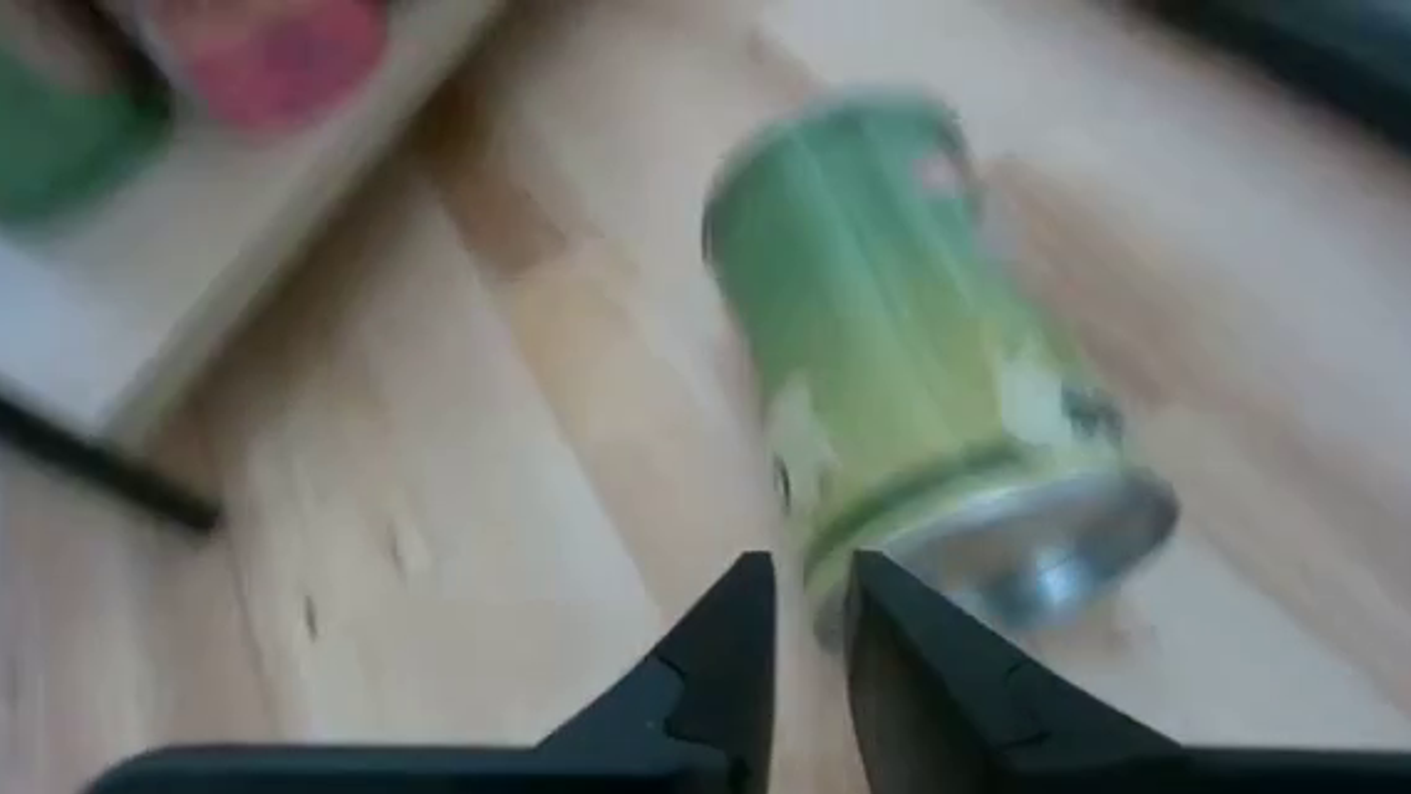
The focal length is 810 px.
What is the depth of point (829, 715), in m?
0.171
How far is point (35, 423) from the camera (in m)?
0.188
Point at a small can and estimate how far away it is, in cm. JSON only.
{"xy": [958, 467], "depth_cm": 12.5}
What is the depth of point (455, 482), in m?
0.224
